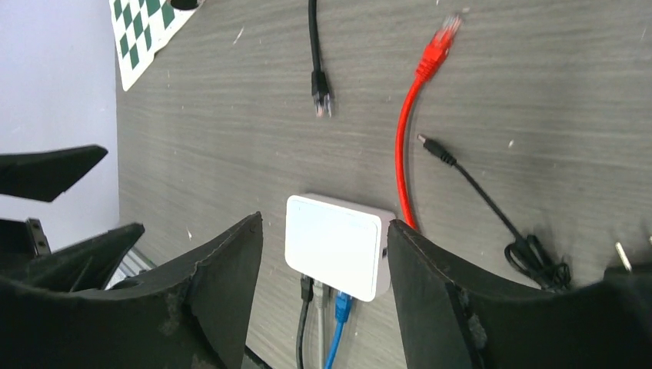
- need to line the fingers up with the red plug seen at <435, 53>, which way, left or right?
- Right.
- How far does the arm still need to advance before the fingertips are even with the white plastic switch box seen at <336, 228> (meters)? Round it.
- 0.06 meters.
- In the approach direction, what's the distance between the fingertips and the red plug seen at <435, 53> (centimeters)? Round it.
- 12 centimeters.
